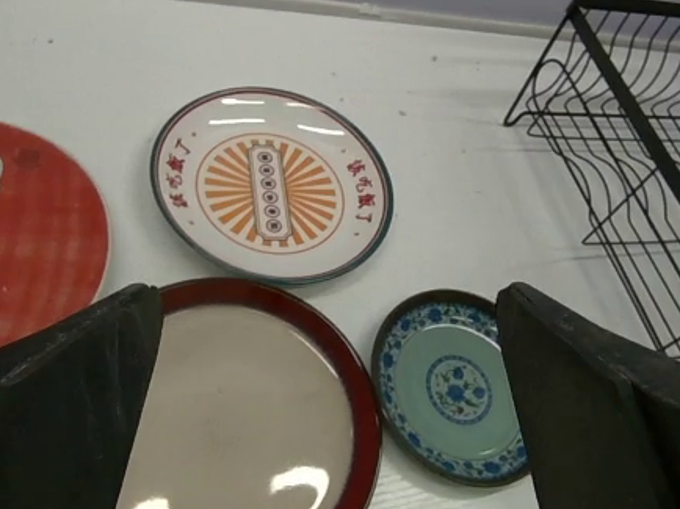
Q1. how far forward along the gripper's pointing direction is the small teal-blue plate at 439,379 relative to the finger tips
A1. Moving straight along its axis, the tool tip reaches the level of the small teal-blue plate at 439,379 after 11.7 cm.

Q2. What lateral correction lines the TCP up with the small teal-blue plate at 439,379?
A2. Centering the tool tip on the small teal-blue plate at 439,379 calls for a sideways translation of 7.1 cm right.

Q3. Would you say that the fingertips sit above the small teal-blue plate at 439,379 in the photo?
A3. Yes.

